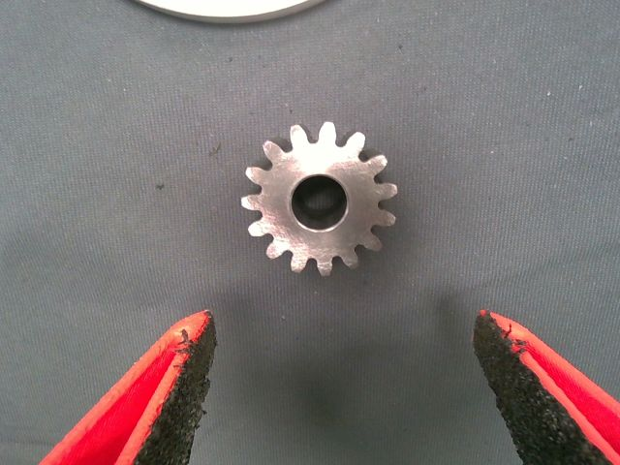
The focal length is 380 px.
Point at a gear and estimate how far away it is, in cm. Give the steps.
Location: (322, 160)
Opposite edges: (298, 126), (335, 256)
Size in the image = sqrt((335 - 298)**2 + (256 - 126)**2) = 135 px
Real size ~ 3.6 cm
Depth = focal length * real size / size in the image = 380 * 3.6 / 135 = 10.1 cm
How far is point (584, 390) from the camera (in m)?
0.066
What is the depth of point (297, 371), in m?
0.143
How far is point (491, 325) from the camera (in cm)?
8.8
